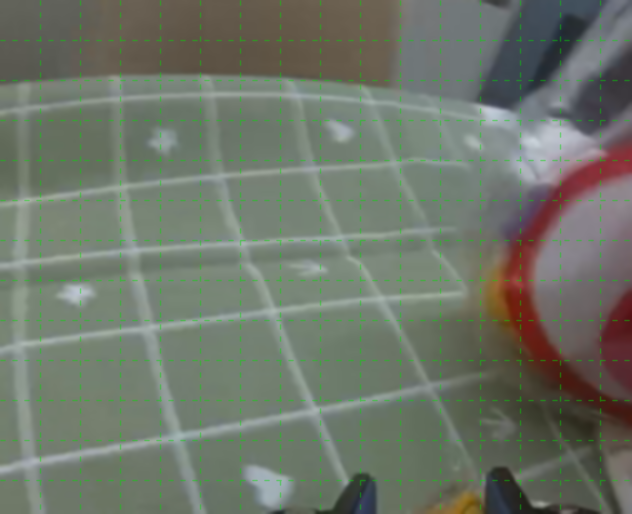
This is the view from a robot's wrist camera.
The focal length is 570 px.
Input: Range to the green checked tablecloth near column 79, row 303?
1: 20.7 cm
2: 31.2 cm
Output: 1
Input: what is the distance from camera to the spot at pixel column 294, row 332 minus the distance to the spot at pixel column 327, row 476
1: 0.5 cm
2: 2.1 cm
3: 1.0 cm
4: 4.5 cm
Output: 4
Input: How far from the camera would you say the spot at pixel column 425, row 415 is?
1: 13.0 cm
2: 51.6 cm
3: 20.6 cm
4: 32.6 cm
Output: 3
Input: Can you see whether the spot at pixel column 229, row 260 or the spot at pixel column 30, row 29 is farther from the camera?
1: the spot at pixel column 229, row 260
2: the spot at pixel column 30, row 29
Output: 2
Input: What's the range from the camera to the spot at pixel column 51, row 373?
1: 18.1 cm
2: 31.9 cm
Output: 1
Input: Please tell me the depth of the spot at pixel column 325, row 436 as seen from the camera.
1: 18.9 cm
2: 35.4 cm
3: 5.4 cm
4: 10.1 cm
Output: 1
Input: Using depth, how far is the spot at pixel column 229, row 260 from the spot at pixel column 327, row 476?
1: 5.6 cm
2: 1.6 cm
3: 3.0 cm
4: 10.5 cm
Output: 4
